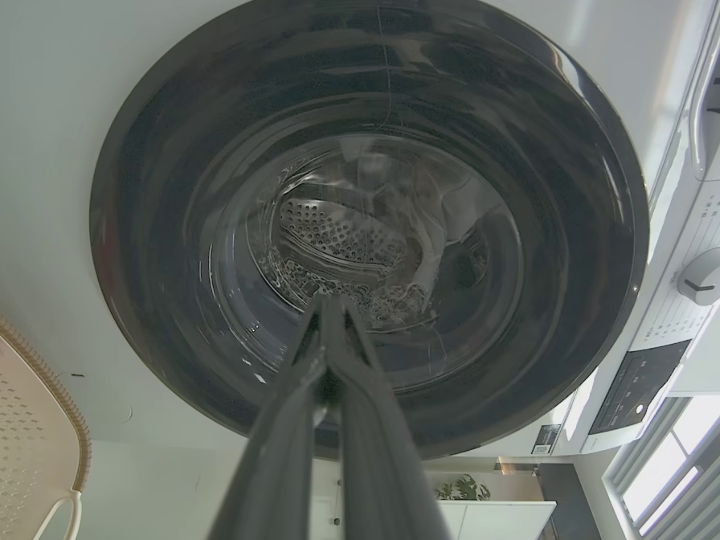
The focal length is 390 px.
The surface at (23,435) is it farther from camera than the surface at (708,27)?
Yes
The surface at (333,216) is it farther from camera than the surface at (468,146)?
Yes
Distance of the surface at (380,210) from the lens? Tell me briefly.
It's 37.8 centimetres away.
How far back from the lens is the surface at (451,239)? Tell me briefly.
That's 37.4 centimetres.
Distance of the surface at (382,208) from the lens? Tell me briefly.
Roughly 37.1 centimetres from the viewpoint.
